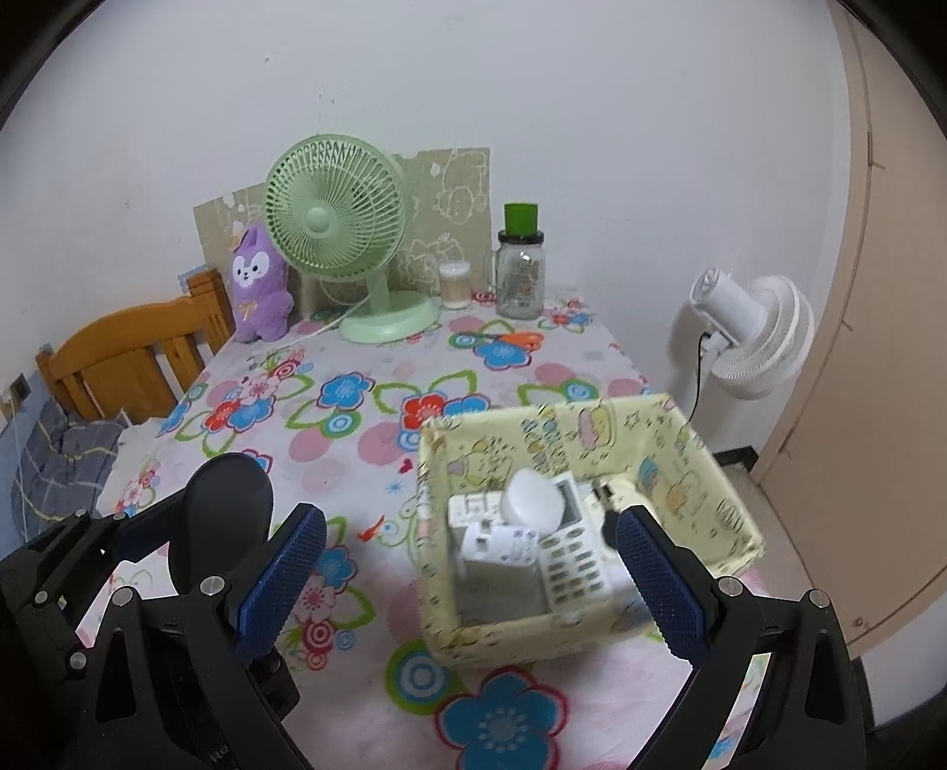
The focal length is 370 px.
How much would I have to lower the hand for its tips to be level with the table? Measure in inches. 6.0 inches
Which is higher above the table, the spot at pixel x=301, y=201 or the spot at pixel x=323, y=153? the spot at pixel x=323, y=153
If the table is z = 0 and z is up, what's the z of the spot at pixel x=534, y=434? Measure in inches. 3.1 inches
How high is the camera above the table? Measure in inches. 10.3 inches
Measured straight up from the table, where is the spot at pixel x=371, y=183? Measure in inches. 9.5 inches
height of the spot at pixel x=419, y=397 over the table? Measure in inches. 0.0 inches
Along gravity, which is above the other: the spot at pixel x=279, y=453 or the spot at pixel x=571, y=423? the spot at pixel x=571, y=423
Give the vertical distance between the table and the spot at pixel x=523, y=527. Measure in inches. 2.4 inches
